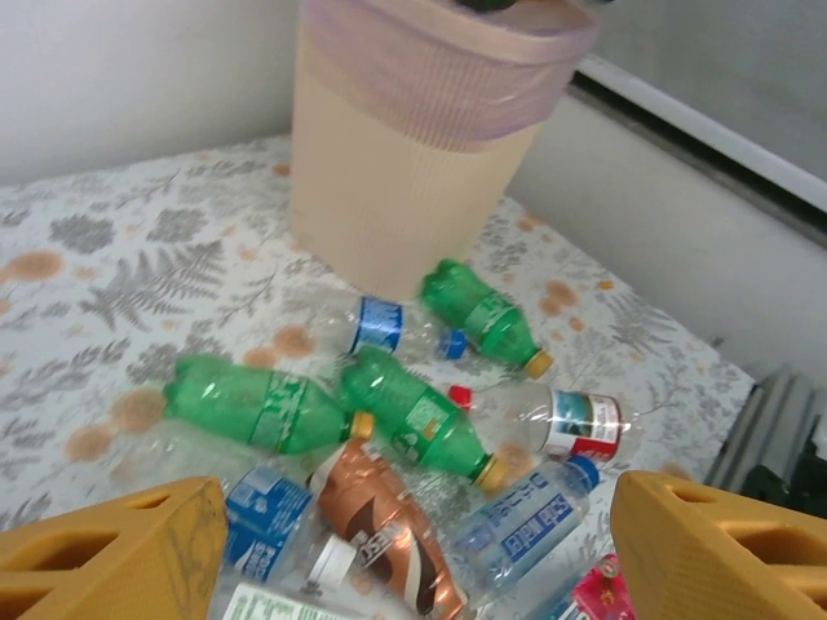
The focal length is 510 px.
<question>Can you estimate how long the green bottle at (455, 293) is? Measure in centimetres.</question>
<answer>16.0</answer>
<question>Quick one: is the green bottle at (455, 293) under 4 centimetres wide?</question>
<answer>No</answer>
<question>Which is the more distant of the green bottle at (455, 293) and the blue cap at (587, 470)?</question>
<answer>green bottle</answer>
